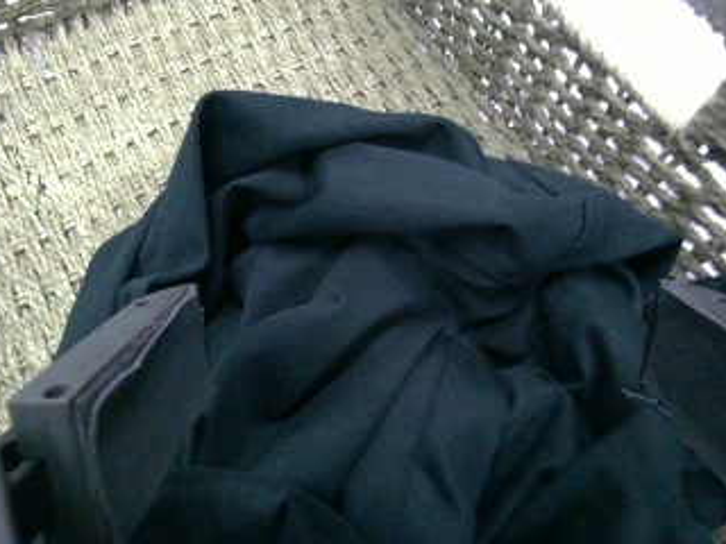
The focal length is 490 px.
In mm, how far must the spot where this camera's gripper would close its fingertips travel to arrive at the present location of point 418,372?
16

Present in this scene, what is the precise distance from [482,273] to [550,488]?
51 mm

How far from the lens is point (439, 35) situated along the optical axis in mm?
231

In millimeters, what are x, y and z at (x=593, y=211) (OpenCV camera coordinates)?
(56, -15, 118)

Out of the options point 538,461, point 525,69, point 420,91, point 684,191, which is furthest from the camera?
point 420,91

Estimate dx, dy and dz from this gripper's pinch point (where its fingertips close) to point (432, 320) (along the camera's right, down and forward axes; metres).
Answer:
(0.005, 0.005, 0.010)

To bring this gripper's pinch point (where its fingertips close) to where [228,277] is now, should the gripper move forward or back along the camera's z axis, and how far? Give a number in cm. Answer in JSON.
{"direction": "forward", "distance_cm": 2.4}

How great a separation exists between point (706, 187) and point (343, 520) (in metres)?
0.136

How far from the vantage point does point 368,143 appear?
0.130 m

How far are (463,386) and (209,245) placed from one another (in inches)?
2.92

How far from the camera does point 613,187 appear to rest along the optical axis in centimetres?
17.6

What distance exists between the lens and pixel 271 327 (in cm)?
11.1

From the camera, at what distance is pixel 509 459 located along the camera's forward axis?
0.358 feet

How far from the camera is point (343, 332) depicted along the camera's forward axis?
4.46 inches

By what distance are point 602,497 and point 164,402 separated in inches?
3.37

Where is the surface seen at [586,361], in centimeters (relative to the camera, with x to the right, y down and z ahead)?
(5.6, 2.2, 12.1)

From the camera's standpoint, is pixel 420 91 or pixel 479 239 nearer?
pixel 479 239

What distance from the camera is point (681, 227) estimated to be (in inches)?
6.17

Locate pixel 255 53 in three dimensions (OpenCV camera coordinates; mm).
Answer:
(-51, -105, 236)

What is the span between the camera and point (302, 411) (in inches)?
4.47

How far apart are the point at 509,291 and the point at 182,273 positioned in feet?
0.274

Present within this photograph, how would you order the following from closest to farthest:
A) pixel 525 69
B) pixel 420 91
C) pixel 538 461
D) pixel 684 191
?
pixel 538 461 → pixel 684 191 → pixel 525 69 → pixel 420 91

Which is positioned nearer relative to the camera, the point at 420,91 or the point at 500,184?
the point at 500,184

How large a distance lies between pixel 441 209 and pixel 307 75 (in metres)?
0.146

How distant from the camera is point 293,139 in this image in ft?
0.426

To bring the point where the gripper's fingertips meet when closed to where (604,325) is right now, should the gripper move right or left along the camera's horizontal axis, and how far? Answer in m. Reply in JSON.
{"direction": "right", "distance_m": 0.048}

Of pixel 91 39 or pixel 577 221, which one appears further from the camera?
pixel 91 39
